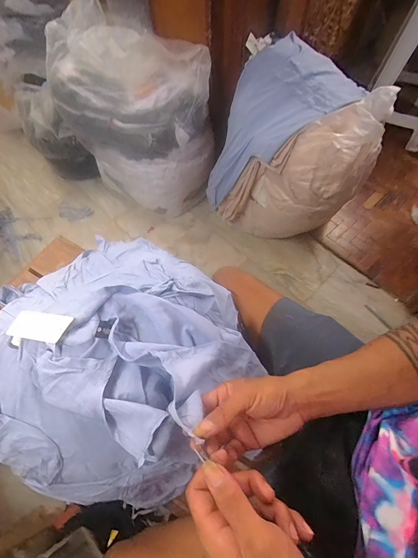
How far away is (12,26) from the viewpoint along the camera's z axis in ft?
4.177

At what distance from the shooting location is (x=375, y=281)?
4.004ft

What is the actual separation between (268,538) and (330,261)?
1.176m

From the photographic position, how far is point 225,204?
3.971ft

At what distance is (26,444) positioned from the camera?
430 millimetres

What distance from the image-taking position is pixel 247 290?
61.5 cm

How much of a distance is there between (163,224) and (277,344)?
3.232 ft

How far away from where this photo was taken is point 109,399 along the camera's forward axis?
0.384 metres

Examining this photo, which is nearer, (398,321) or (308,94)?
(308,94)

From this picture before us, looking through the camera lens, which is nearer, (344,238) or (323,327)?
(323,327)

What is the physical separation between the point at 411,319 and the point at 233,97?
106.3 cm

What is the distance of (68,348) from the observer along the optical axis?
1.391 feet

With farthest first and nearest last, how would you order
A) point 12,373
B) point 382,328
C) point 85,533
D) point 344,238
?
1. point 344,238
2. point 382,328
3. point 85,533
4. point 12,373

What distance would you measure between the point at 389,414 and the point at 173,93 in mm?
1091

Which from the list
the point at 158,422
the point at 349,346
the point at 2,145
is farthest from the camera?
the point at 2,145

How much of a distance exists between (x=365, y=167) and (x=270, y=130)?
1.138 ft

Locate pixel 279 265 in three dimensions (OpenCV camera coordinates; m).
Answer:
(0.307, -0.058, 1.264)

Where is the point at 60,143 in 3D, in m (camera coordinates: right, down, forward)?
(-0.661, -0.600, 1.294)

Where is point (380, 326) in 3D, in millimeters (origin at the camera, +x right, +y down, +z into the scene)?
(660, 181, 1120)

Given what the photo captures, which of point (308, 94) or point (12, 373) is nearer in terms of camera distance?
point (12, 373)

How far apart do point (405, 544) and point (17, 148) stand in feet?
6.666

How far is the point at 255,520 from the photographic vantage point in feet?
0.780

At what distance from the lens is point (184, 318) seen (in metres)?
0.457
